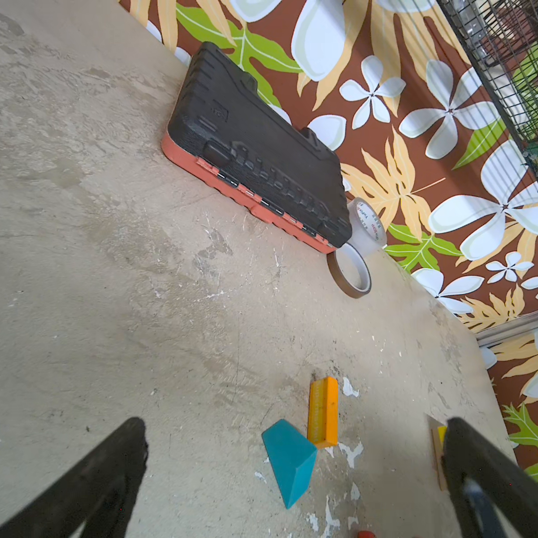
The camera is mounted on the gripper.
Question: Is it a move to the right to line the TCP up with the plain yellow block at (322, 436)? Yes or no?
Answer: yes

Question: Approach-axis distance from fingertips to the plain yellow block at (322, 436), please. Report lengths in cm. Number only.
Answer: 12.2

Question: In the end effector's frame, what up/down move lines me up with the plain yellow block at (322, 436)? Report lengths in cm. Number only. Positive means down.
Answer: 17.0

